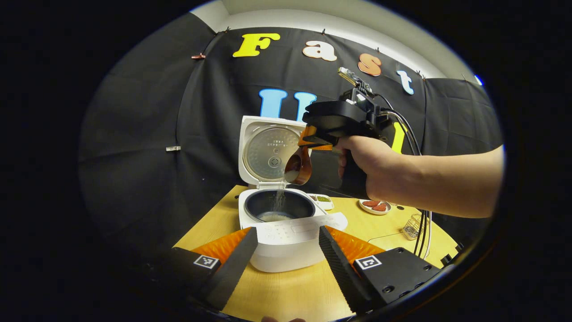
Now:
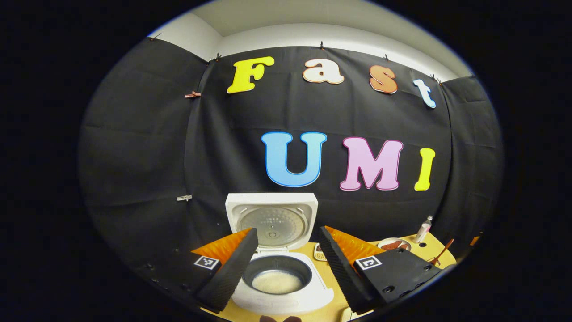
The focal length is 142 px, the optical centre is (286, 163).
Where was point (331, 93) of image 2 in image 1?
[324, 67]
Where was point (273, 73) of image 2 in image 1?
[277, 46]
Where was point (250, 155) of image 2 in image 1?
[246, 106]
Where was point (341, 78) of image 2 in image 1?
[334, 58]
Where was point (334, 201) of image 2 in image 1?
[321, 154]
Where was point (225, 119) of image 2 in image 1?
[227, 76]
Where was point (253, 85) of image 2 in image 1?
[258, 52]
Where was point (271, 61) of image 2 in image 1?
[277, 37]
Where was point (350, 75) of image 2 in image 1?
[342, 57]
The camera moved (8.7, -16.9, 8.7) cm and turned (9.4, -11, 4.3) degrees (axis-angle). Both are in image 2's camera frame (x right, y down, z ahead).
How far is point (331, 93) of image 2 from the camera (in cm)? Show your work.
In image 1: (324, 67)
Lens distortion: too large to triangulate
Depth by eye ≈ 62.8 cm
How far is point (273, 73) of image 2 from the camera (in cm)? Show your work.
In image 1: (277, 46)
Lens distortion: too large to triangulate
Depth by eye ≈ 65.9 cm
